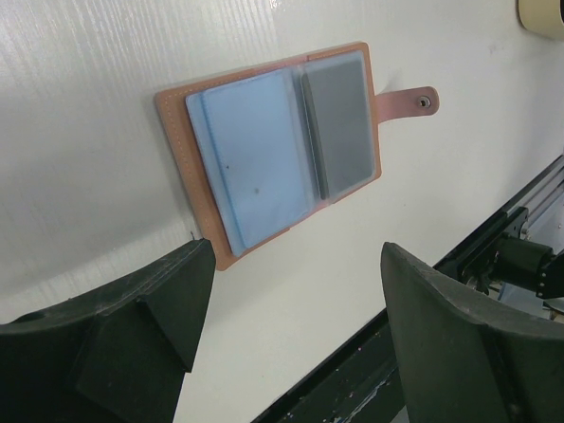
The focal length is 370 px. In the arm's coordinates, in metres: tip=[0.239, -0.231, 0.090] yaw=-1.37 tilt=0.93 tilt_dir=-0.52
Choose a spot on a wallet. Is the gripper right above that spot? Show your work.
Wallet: pixel (275, 140)
Going straight down, the gripper lands at: (209, 209)
Gap right in the picture ≈ 0.044 m
Gap up in the picture ≈ 0.035 m
Picture right, in the arm's axes = (cos(yaw), sin(yaw)) = (cos(-1.37), sin(-1.37)) = (0.199, -0.980)
Picture up, in the arm's axes = (-sin(yaw), cos(yaw)) = (0.980, 0.199)
Move = gap right × picture right + gap up × picture up = 0.044 × (0.199, -0.980) + 0.035 × (0.980, 0.199) = (0.043, -0.036) m
Goal = tip + move = (0.239, -0.231) + (0.043, -0.036) = (0.282, -0.267) m
Length of the move = √(0.043² + (-0.036)²) = 0.056 m
Lined up (within 0.02 m)? 0.056 ≥ 0.02, so no
